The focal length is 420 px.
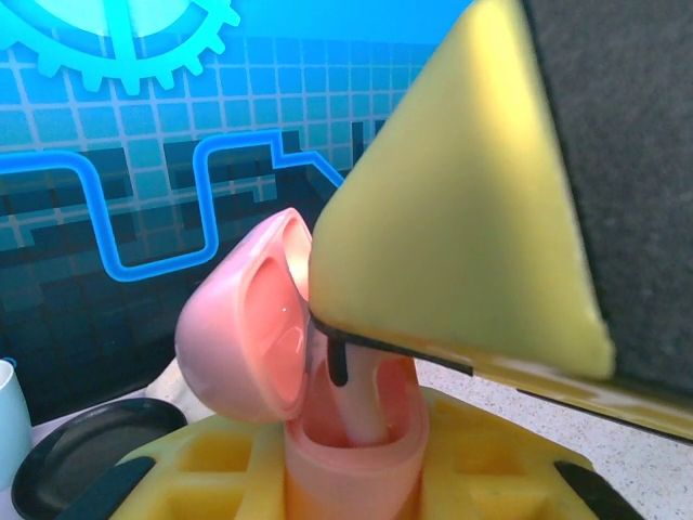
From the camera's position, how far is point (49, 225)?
1.397 feet

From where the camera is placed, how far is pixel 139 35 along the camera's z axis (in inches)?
16.80

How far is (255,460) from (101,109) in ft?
1.542

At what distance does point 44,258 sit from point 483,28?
513mm

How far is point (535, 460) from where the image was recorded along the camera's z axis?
60 millimetres

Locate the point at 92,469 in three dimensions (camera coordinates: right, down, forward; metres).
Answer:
(-0.242, 0.201, 0.398)

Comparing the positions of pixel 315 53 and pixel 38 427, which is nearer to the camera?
pixel 38 427

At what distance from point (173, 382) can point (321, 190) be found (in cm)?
31.7

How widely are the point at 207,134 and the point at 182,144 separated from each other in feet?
0.103

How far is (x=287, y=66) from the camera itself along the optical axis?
0.528 metres

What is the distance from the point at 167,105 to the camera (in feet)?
1.509

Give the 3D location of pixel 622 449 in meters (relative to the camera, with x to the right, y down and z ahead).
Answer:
(0.279, 0.192, 0.421)

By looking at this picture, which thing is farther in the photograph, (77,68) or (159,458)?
(77,68)

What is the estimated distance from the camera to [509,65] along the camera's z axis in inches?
1.29

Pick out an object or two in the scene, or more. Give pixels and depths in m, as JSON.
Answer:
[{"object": "open pink case", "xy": [352, 440], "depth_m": 0.061}]

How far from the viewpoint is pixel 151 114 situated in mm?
453

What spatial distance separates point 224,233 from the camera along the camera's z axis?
54.1cm

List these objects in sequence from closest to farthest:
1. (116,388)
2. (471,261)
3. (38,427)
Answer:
1. (471,261)
2. (38,427)
3. (116,388)
